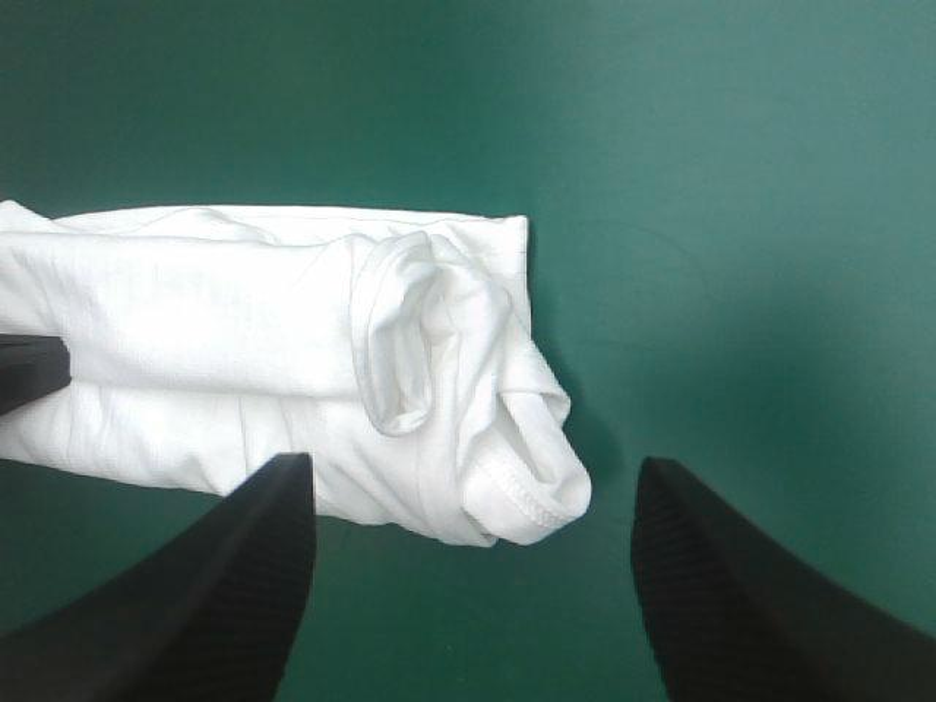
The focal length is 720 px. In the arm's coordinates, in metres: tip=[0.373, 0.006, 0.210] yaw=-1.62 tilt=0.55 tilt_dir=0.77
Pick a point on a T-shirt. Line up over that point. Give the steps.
T-shirt: pixel (439, 364)
Where the gripper would land: (628, 415)
Offset right in the image ≈ -0.058 m
Offset up in the image ≈ 0.016 m
Image right, in the arm's axes = (cos(yaw), sin(yaw)) = (cos(-1.62), sin(-1.62)) = (-0.049, -0.999)
Image up, in the arm's axes = (-sin(yaw), cos(yaw)) = (0.999, -0.049)
Move = offset right × image right + offset up × image up = -0.058 × (-0.049, -0.999) + 0.016 × (0.999, -0.049) = (0.019, 0.057) m
Goal = tip + move = (0.373, 0.006) + (0.019, 0.057) = (0.392, 0.063) m
Distance to move = √(0.019² + 0.057²) = 0.060 m
Already lined up (within 0.02 m)? 0.060 ≥ 0.02, so no
